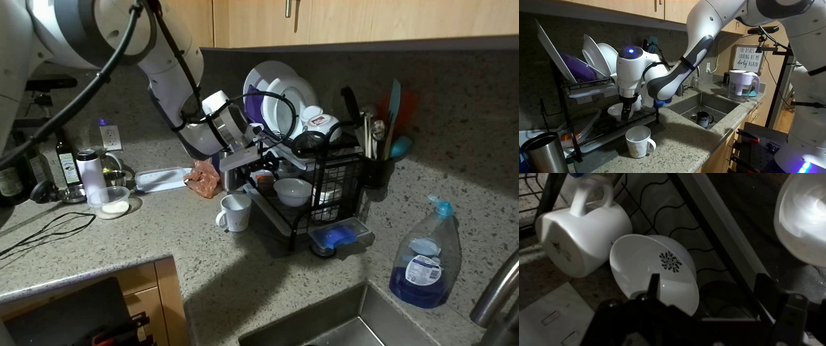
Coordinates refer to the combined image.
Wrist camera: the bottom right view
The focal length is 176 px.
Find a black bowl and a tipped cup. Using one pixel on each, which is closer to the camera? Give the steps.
Black bowl: pixel (719, 289), depth ~ 27.7 cm
Tipped cup: pixel (598, 230), depth ~ 23.6 cm
Compare the depths: 23.6 < 27.7
Closer to the camera: tipped cup
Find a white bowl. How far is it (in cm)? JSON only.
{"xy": [643, 264], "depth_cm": 29.4}
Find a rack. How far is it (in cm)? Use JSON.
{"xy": [696, 214], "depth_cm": 21.0}
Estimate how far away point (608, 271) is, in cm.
37.0
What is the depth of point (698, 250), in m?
0.264
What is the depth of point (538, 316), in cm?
28.0
